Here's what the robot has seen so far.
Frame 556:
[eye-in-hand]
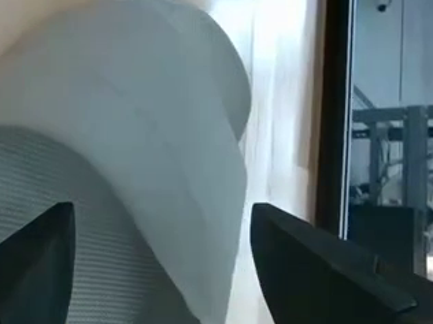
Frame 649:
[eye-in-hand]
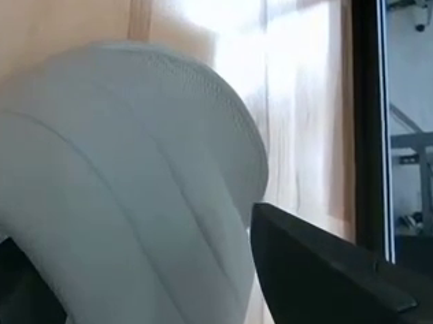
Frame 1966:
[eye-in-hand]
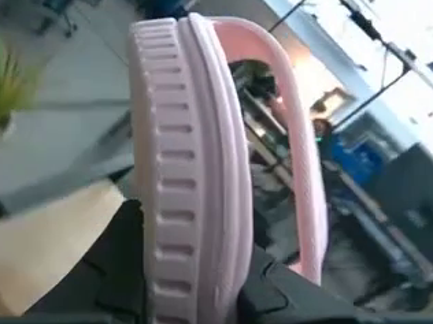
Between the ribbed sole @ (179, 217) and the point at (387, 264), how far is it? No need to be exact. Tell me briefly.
Close to 322 centimeters.

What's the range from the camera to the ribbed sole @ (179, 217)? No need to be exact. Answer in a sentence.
The camera is 7 centimeters from the ribbed sole @ (179, 217).

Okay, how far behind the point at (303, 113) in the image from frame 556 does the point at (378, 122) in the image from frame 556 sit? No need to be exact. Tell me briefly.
Around 268 centimeters, I think.

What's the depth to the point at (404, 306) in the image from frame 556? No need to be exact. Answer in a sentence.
The point at (404, 306) in the image from frame 556 sits about 7 centimeters away.

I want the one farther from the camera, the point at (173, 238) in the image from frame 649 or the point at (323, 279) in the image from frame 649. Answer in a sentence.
I'd go with the point at (173, 238) in the image from frame 649.

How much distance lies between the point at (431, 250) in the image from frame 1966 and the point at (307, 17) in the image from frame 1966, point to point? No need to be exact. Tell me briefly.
Just about 229 centimeters.

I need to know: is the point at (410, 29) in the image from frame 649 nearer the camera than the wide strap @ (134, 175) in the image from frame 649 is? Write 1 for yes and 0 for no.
0

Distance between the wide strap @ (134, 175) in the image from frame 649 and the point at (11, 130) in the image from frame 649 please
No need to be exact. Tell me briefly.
Straight line: 4 centimeters.

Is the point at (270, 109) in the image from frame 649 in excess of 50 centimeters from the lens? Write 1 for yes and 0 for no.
0

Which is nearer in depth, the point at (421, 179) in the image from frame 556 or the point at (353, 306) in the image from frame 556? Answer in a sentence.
The point at (353, 306) in the image from frame 556 is nearer the lens.

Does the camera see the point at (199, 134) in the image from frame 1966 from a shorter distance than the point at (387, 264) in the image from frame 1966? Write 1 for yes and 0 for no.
1

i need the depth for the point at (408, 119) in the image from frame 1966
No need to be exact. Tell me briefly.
431 centimeters.

